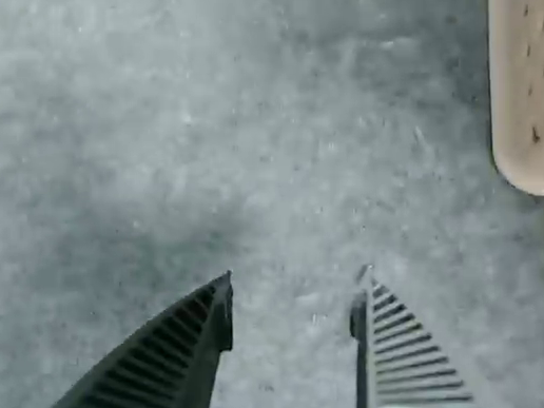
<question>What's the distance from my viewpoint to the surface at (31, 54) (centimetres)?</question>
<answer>It's about 25.8 centimetres away.</answer>
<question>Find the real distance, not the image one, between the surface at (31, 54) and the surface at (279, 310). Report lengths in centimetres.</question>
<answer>roughly 19.3 centimetres</answer>
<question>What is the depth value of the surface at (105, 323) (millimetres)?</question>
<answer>About 213 millimetres from the camera.</answer>
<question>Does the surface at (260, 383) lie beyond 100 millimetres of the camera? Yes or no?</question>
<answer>Yes.</answer>
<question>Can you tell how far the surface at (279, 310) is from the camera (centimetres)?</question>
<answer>I'd say 20.0 centimetres.</answer>
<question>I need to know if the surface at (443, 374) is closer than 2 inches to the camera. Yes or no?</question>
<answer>No.</answer>
